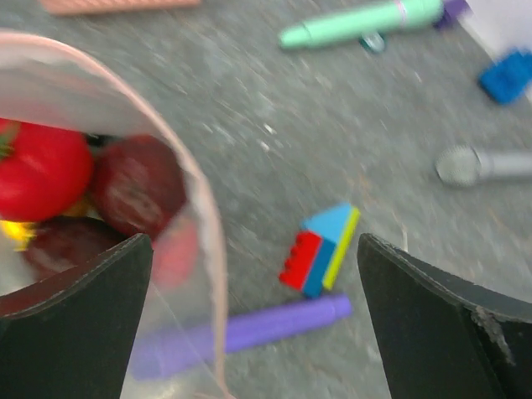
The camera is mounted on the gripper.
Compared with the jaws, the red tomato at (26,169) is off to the left.
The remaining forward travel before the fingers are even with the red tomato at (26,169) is 0.07 metres.
